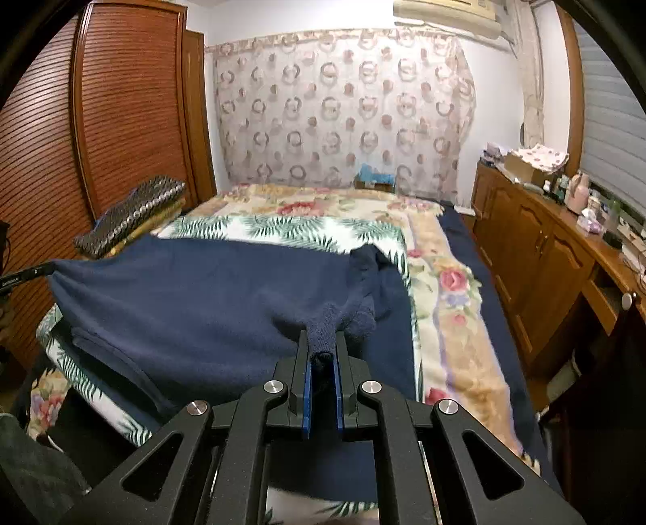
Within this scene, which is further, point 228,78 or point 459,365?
point 228,78

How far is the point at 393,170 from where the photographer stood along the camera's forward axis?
1916 mm

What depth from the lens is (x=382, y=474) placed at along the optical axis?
0.156 ft

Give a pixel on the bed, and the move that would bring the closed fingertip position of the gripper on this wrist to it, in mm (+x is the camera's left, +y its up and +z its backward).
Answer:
[444, 291], offset (-368, -7, -578)

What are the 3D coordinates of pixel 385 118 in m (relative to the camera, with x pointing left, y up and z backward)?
(-0.498, 1.270, -1.687)

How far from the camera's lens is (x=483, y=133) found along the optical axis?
1506 millimetres

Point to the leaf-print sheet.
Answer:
(283, 228)

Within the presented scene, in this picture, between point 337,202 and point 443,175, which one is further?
point 443,175

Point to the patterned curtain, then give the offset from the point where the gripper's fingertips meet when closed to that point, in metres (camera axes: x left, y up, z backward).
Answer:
(343, 109), offset (-0.164, 1.393, -1.590)

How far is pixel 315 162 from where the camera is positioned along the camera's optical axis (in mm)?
2038

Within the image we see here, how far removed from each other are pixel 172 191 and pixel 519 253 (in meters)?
1.618

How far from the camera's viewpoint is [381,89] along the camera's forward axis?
1546 mm

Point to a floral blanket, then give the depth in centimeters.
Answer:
(323, 204), 129.2 centimeters

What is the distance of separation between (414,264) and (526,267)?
2.679ft

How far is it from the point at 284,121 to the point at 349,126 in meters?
0.559

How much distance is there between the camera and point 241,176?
2245 mm

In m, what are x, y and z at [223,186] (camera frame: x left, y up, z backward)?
(1.012, 0.915, -2.308)

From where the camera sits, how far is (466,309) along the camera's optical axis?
2.095ft

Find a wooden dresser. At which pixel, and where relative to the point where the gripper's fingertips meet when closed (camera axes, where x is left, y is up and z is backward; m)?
(537, 250), offset (-1.092, 0.170, -0.807)

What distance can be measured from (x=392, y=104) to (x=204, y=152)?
1675mm

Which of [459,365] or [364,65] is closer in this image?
[459,365]

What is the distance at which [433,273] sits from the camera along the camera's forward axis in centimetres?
78.4
